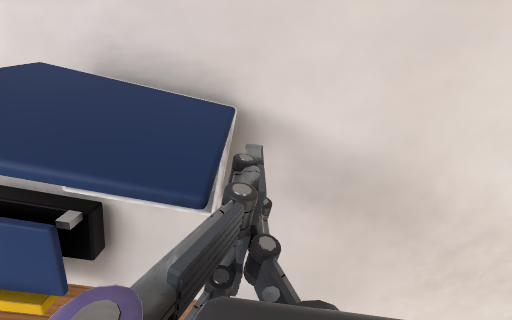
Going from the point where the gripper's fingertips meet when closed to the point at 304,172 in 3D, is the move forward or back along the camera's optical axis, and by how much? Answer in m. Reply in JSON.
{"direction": "forward", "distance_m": 0.100}

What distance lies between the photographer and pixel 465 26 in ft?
0.639

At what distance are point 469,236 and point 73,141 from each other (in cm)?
46.2

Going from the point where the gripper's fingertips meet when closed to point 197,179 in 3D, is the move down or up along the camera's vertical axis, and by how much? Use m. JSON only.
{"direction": "up", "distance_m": 0.019}

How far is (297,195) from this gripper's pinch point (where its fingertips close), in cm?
13.0

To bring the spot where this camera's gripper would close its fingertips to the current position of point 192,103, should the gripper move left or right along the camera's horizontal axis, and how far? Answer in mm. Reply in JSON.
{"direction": "left", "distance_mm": 41}

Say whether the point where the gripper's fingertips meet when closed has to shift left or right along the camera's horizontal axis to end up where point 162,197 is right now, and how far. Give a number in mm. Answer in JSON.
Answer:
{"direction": "left", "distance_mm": 28}

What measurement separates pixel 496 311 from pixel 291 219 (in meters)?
0.448

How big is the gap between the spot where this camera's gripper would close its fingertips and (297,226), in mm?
162

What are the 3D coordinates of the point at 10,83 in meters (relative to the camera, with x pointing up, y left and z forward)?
(0.043, 0.138, 0.114)

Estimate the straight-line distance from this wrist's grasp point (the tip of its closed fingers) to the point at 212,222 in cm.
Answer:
8.6

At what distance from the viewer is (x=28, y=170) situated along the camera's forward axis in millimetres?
70

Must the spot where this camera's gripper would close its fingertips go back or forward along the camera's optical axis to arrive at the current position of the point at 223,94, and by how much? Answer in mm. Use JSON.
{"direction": "forward", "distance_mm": 62}

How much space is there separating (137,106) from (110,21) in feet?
0.415

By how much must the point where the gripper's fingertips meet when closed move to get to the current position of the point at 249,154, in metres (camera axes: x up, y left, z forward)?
(0.031, -0.003, -0.022)

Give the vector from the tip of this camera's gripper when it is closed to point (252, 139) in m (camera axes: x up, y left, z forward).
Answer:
(0.051, -0.003, 0.082)

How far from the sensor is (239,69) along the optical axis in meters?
0.205

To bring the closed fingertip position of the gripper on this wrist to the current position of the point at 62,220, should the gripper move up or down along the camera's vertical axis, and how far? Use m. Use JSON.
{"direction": "down", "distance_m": 0.038}

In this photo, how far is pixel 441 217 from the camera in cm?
28.4

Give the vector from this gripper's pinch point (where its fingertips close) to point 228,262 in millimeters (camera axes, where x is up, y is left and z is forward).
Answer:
(-32, 9, -34)
